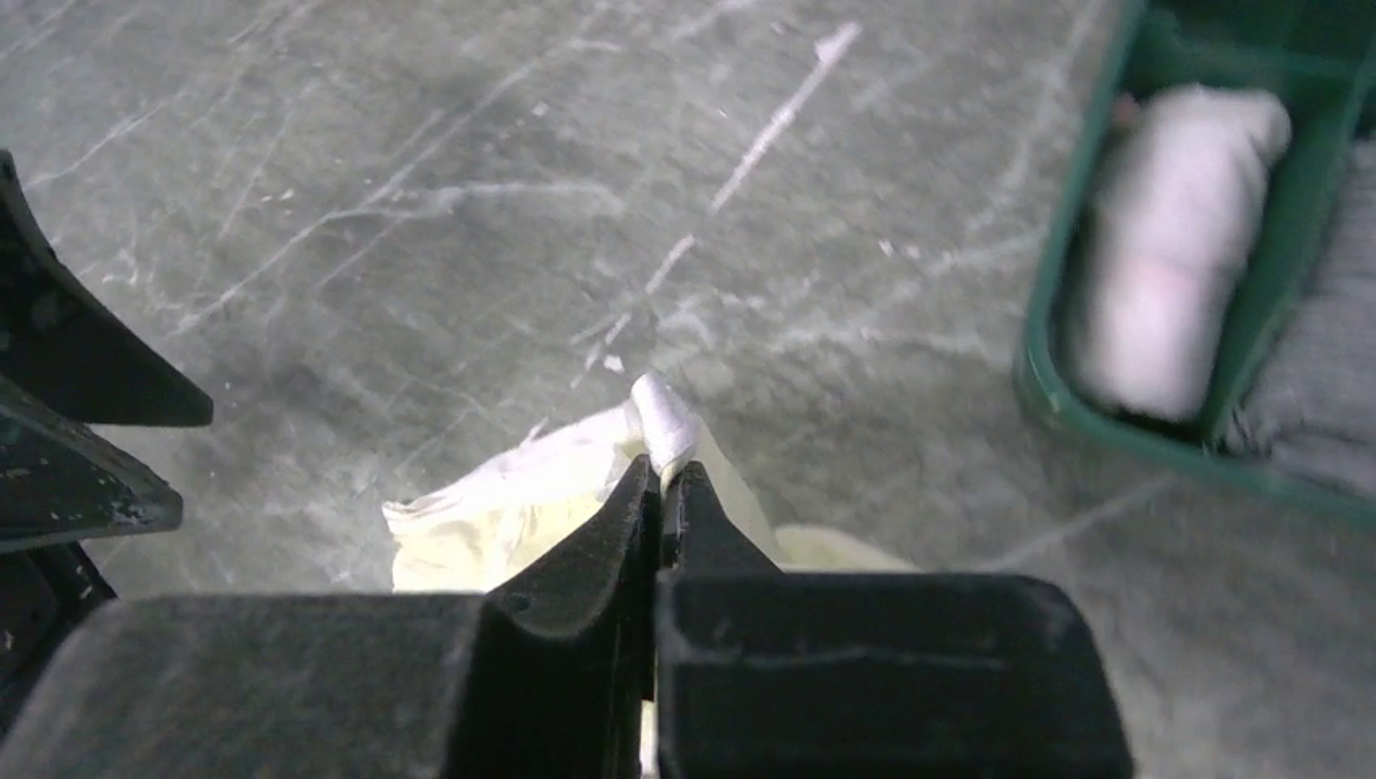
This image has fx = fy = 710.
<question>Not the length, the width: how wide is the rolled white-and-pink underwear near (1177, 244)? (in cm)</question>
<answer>4.5 cm</answer>
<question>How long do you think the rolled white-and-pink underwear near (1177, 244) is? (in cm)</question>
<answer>10.1 cm</answer>
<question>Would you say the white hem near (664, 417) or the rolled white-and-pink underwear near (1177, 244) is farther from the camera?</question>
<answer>the rolled white-and-pink underwear</answer>
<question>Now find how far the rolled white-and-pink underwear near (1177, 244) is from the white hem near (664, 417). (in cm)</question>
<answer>16.3 cm</answer>
